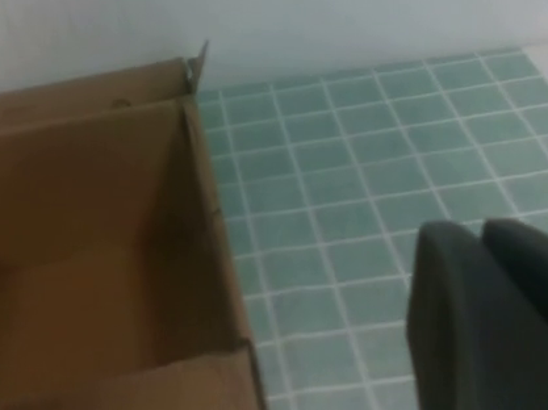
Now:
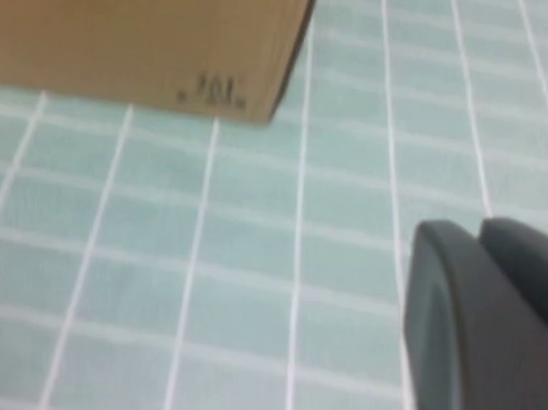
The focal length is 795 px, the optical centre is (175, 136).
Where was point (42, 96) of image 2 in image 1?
out of view
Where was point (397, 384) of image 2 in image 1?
out of view
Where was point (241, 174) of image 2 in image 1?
out of view
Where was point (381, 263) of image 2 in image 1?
out of view
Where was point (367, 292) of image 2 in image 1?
out of view
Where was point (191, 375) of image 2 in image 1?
out of view
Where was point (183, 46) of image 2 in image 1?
out of view
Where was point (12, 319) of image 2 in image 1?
out of view
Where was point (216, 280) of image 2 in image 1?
out of view
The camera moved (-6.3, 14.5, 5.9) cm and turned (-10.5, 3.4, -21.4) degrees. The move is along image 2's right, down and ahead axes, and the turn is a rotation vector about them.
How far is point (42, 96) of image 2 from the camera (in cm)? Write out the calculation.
Same point in image 1: out of view, so can't triangulate
Depth ≈ 44.6 cm
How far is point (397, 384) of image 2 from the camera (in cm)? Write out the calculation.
Same point in image 1: out of view, so can't triangulate
Depth ≈ 34.6 cm
